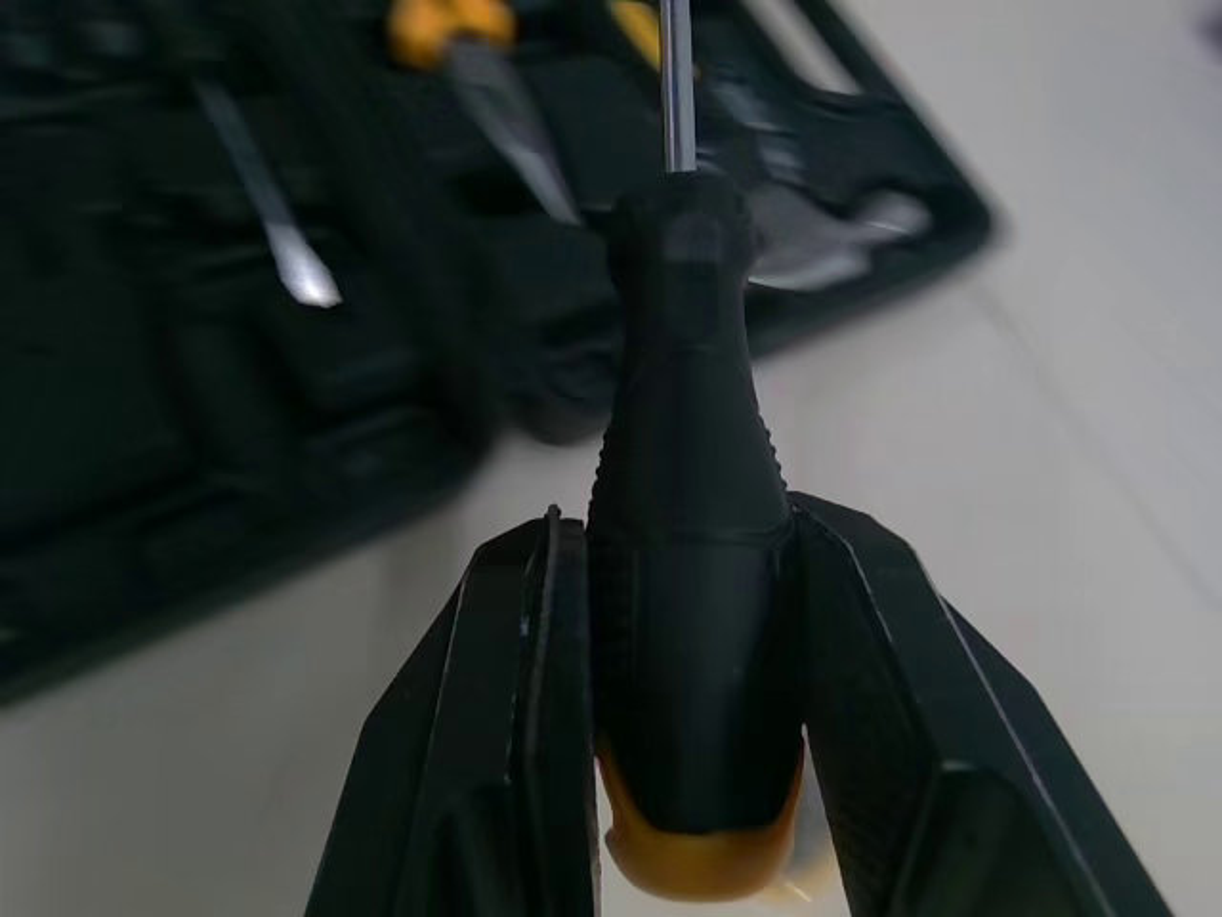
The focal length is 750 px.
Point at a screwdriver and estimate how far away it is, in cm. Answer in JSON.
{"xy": [697, 717], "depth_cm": 7.4}
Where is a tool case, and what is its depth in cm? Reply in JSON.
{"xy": [205, 430], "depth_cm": 16.7}
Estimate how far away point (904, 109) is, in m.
0.264
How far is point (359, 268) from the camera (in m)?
0.192
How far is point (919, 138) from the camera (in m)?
0.262
